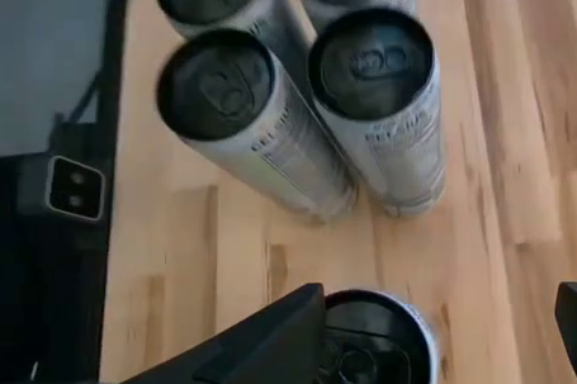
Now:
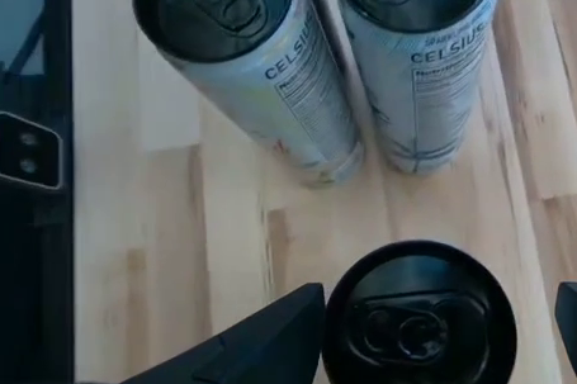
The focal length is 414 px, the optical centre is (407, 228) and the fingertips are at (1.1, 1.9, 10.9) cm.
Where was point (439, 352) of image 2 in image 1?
out of view
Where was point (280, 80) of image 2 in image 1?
[265, 151]
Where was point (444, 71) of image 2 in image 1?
[396, 146]
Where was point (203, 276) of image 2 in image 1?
[212, 301]
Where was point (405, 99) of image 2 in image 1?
[372, 164]
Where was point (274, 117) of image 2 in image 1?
[264, 175]
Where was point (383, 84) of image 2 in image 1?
[352, 152]
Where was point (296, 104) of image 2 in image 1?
[281, 166]
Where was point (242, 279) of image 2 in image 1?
[245, 302]
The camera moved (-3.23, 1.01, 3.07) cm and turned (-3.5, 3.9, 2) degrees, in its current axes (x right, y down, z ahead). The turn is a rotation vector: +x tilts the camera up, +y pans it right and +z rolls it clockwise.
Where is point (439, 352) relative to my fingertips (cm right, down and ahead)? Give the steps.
Same point in image 1: out of view, so can't triangulate
Depth ≈ 11.3 cm
Right of the camera = (x - centre x) · depth / focal length = (439 - 407) · 11.3 / 414 = 0.9 cm
Down from the camera = (y - centre y) · depth / focal length = (352 - 228) · 11.3 / 414 = 3.4 cm
From the fingertips = (right, down, depth) - fingertips = (0.9, 3.4, 11.3) - (1.1, 1.9, 10.9) = (-0.2, 1.5, 0.4) cm
Would closing now pinch that exact spot? maybe
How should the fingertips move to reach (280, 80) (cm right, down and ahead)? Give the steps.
Same point in image 1: (265, 151)
Lens distortion: small
With the camera's turn undone = (265, 151) rotated by (3.5, -3.9, -2) degrees = (227, 128)
Shift in x = 227 - 280 = -53 px
Pixels from centre = 227 - 407 = -180 px
Depth = (focal length · move right - pixels from centre · move ahead) / shift = (414 · (-3.23) - (-180) · 3.07) / (-53) = (-1337.22 - (-552.6)) / (-53) = -784.62 / (-53) = 14.8 cm
Right of the camera = (x - centre x) · depth / focal length = (280 - 407) · 14.8 / 414 = -4.5 cm
Down from the camera = (y - centre y) · depth / focal length = (80 - 228) · 14.8 / 414 = -5.3 cm
From the fingertips = (right, down, depth) - fingertips = (-4.5, -5.3, 14.8) - (1.1, 1.9, 10.9) = (-5.6, -7.2, 3.9) cm
Would closing now pinch that exact spot? no
